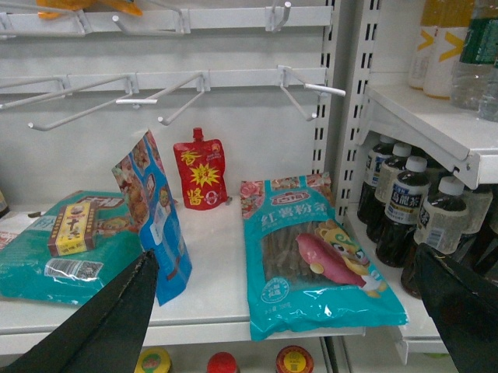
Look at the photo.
Measured left/right from the fingertips, the teal plastic noodle bag at column 138, row 174 sits 6.0 in to the left.
The approach-axis offset between the TCP and the teal plastic noodle bag at column 138, row 174 is 10.8 in.
